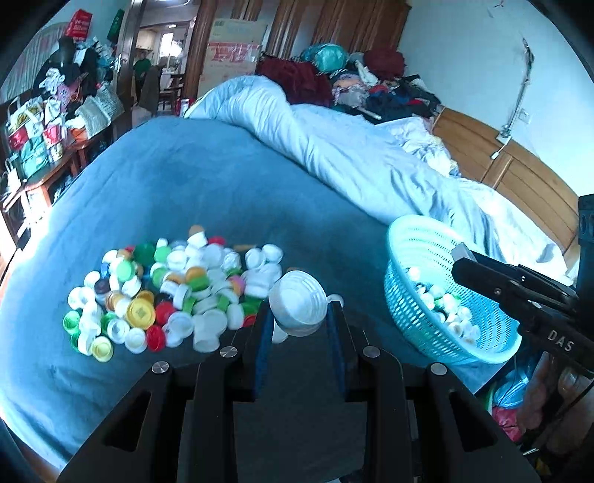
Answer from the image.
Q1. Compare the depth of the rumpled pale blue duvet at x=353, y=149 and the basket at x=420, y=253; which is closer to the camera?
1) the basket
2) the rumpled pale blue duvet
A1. 1

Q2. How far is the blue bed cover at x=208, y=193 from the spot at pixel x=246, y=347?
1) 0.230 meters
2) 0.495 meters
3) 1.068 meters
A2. 2

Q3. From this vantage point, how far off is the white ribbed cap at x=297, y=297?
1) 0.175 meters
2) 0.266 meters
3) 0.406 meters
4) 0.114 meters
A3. 4

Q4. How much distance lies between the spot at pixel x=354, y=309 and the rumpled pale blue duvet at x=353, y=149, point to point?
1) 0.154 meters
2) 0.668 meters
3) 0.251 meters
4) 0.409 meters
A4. 2

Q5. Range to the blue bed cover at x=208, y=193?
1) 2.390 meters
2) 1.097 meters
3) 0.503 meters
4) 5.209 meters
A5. 3

